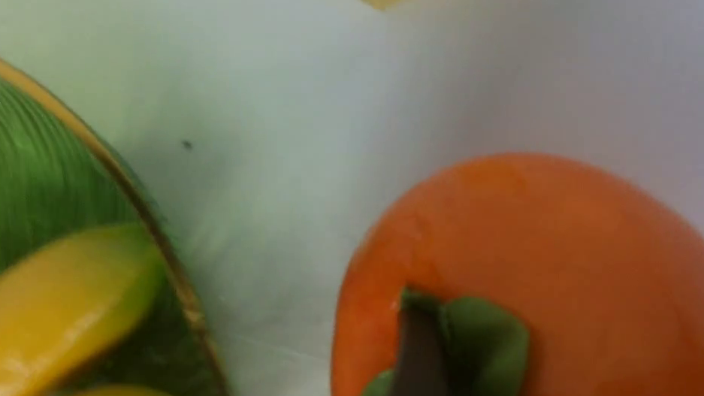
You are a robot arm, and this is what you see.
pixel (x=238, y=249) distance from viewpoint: 18.0 cm
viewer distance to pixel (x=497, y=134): 15.5 cm
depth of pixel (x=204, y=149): 17.9 cm
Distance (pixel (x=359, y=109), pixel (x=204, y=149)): 4.4 cm
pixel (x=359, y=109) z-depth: 16.5 cm
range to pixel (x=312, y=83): 16.8 cm
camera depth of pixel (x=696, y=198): 14.5 cm
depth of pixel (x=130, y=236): 17.5 cm
